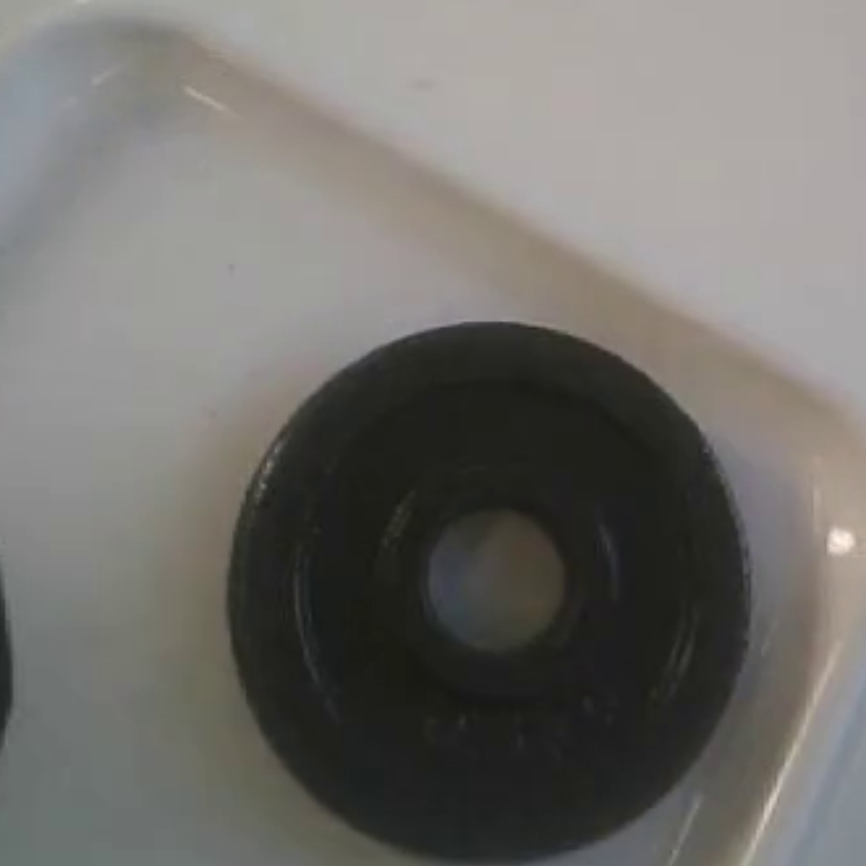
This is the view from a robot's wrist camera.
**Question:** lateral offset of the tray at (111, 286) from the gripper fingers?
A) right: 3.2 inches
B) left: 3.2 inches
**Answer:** B) left: 3.2 inches

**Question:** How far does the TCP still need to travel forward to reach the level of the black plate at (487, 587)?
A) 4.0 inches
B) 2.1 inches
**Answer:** A) 4.0 inches

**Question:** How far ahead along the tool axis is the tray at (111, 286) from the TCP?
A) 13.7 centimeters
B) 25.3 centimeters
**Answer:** A) 13.7 centimeters

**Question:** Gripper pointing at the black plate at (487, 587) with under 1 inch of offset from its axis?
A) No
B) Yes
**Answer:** A) No

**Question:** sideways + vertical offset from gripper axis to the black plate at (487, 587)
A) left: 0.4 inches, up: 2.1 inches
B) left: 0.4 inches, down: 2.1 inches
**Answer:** B) left: 0.4 inches, down: 2.1 inches

